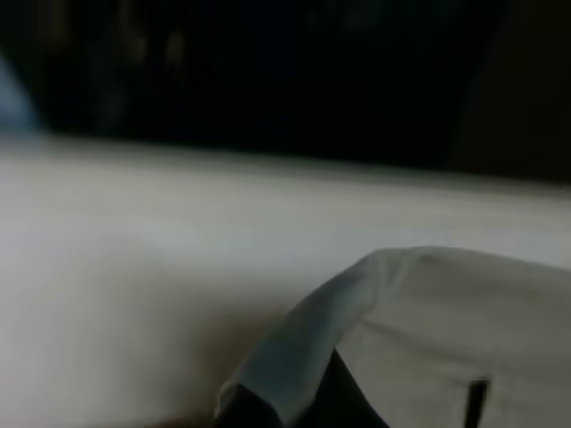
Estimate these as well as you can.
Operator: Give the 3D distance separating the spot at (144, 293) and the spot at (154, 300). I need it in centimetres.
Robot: 1.4 centimetres.
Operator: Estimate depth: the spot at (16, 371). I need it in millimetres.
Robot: 413 millimetres.
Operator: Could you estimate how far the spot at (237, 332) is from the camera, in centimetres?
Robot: 45.2 centimetres.
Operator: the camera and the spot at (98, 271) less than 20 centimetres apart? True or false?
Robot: False.
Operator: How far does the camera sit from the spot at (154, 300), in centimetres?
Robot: 39.8 centimetres.
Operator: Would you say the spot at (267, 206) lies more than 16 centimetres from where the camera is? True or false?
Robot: True.
